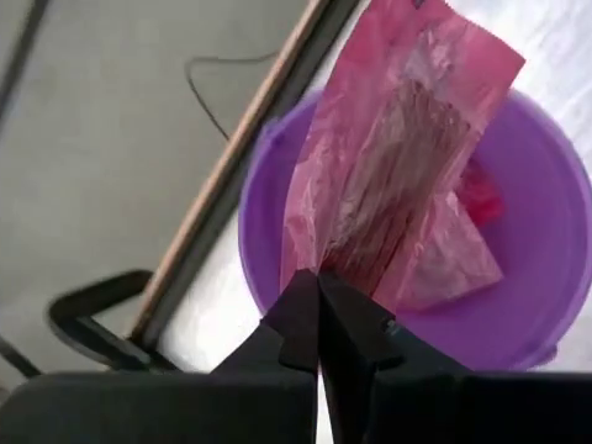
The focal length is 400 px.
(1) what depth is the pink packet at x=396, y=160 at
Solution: 10.9 cm
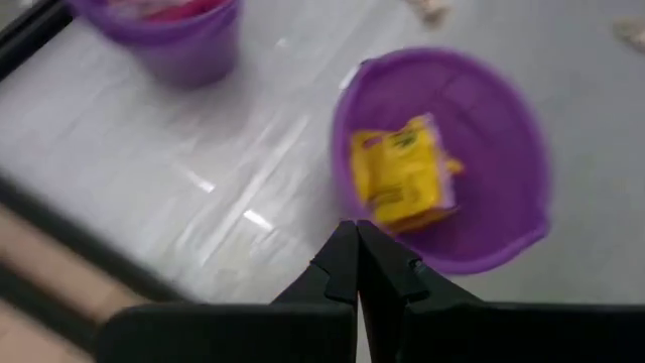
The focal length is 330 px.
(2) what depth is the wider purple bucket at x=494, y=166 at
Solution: 27.8 cm
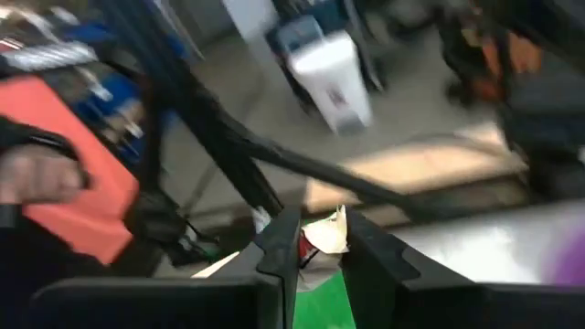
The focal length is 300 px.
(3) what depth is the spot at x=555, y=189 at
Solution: 34.0 cm
